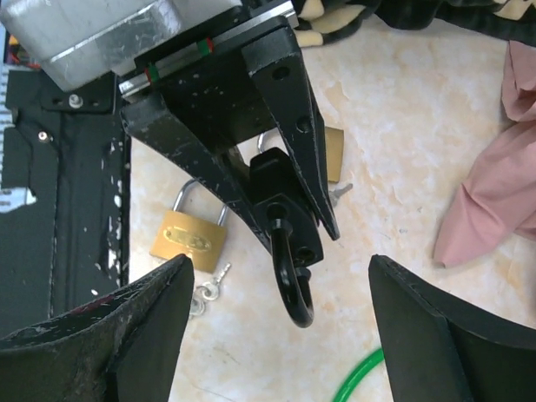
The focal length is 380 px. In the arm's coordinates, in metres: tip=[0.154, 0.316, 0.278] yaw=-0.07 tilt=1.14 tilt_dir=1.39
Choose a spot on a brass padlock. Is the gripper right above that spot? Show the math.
Brass padlock: pixel (189, 236)
Where the gripper would land: (277, 265)
Offset right in the picture ≈ -0.043 m
Offset up in the picture ≈ 0.054 m
Picture right, in the arm's axes = (cos(yaw), sin(yaw)) = (cos(-0.07), sin(-0.07)) = (0.998, -0.070)
Picture up, in the arm's axes = (-sin(yaw), cos(yaw)) = (0.070, 0.998)
Move = offset right × picture right + offset up × picture up = -0.043 × (0.998, -0.070) + 0.054 × (0.070, 0.998) = (-0.039, 0.057) m
Goal = tip + move = (0.154, 0.316) + (-0.039, 0.057) = (0.115, 0.373) m
Length of the move = √((-0.039)² + 0.057²) = 0.069 m
Lined up (within 0.02 m)? 0.069 ≥ 0.02, so no
